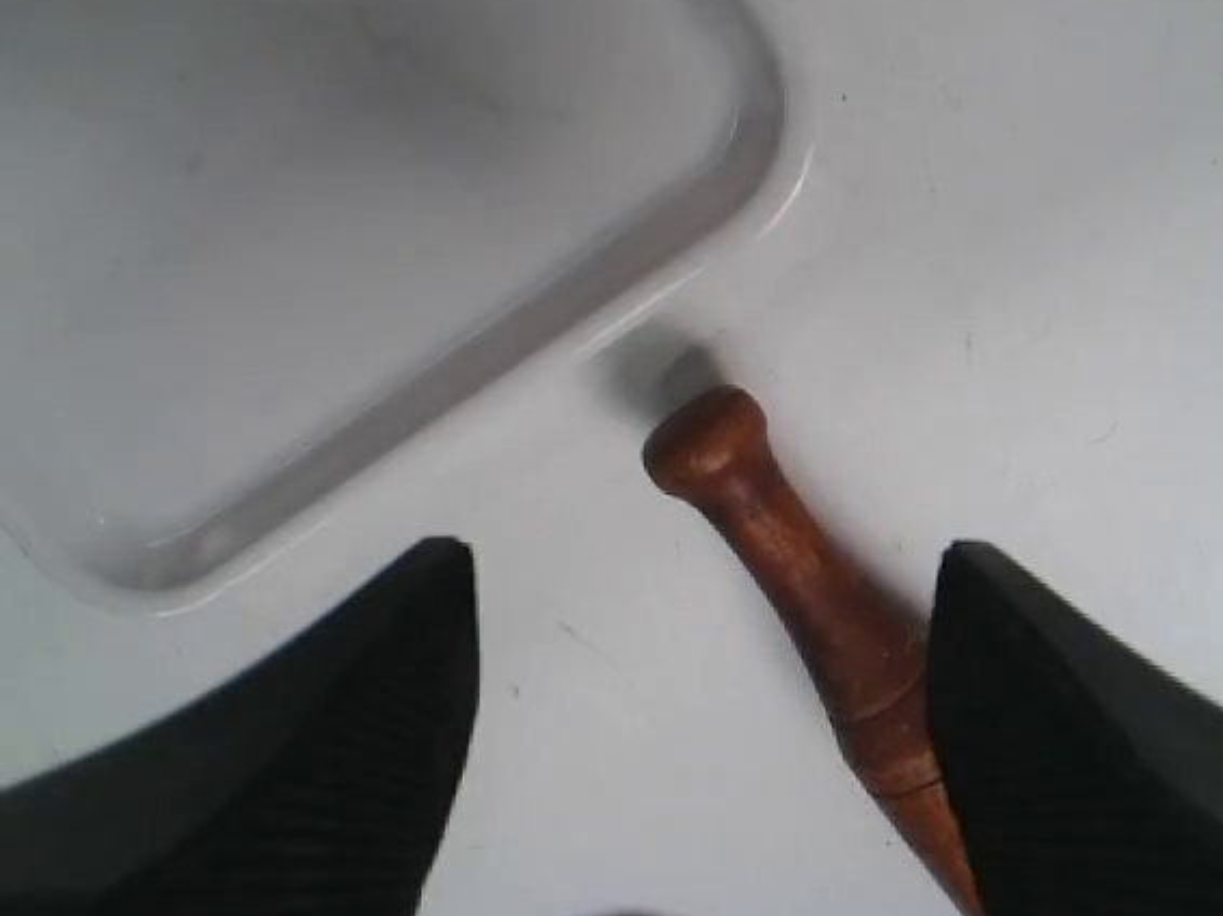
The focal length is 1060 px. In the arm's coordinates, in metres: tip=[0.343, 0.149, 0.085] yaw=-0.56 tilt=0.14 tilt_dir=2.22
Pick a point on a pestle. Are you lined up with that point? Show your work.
Pestle: pixel (800, 567)
Where the gripper would land: (753, 426)
Offset right in the image ≈ 0.011 m
Offset up in the image ≈ -0.025 m
Image right, in the arm's axes = (cos(yaw), sin(yaw)) = (cos(-0.56), sin(-0.56)) = (0.847, -0.531)
Image up, in the arm's axes = (-sin(yaw), cos(yaw)) = (0.531, 0.847)
Move = offset right × image right + offset up × image up = 0.011 × (0.847, -0.531) + (-0.025) × (0.531, 0.847) = (-0.004, -0.027) m
Target = tip + move = (0.343, 0.149) + (-0.004, -0.027) = (0.339, 0.122) m
Length of the move = √((-0.004)² + (-0.027)²) = 0.027 m
Lined up (within 0.02 m)? 0.027 ≥ 0.02, so no
